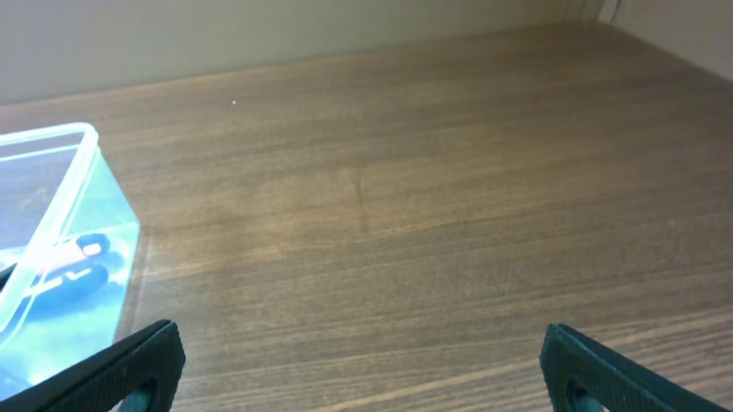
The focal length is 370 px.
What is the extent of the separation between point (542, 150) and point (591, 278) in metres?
0.155

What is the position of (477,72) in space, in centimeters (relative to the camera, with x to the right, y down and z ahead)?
(15.6, -18.1, 50.8)

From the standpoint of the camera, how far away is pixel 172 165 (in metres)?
0.396

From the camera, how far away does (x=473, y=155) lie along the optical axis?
37.6cm

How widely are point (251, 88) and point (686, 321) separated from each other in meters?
0.515

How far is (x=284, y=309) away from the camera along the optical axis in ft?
0.856

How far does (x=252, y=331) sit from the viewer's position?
25.1 centimetres

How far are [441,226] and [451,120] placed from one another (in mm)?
167

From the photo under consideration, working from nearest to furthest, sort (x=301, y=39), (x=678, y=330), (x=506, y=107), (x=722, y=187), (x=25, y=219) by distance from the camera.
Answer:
(x=678, y=330), (x=25, y=219), (x=722, y=187), (x=506, y=107), (x=301, y=39)

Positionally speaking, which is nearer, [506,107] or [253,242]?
[253,242]

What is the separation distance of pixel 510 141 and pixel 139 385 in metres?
0.385

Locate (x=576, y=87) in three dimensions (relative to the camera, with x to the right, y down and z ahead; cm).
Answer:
(26.8, -14.7, 46.3)

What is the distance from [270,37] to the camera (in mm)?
548

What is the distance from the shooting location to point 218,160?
0.397 metres

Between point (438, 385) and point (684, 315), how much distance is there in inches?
6.69

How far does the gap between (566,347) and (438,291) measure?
18.2 centimetres

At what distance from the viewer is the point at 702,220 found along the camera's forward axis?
29.7 cm

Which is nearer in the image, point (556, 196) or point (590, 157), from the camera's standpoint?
point (556, 196)

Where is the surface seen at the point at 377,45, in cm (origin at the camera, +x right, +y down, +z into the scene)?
(2.3, -25.2, 58.7)

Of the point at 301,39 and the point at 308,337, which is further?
the point at 301,39

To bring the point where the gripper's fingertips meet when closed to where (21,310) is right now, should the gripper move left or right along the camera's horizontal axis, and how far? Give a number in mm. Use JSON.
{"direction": "left", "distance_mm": 162}

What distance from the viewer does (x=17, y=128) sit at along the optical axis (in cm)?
47.5

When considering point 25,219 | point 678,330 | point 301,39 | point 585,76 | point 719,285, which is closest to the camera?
point 678,330

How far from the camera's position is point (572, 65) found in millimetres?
508

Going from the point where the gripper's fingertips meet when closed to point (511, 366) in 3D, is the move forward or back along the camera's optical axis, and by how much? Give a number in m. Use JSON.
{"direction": "forward", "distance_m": 0.129}

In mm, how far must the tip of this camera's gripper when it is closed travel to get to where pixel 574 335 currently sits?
50

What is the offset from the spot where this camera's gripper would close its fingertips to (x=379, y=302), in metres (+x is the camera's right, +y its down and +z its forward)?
(0.012, 0.034, 0.166)
